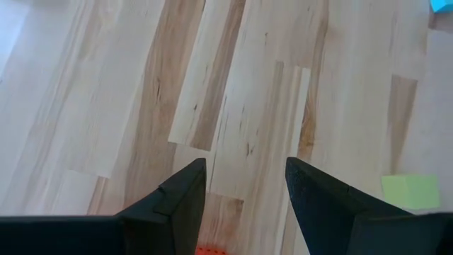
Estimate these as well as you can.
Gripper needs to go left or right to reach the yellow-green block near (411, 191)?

Should be right.

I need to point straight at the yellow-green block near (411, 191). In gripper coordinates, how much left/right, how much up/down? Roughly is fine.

Go 6 inches right and 3 inches down.

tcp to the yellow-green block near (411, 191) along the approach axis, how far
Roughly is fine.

3 inches or so.

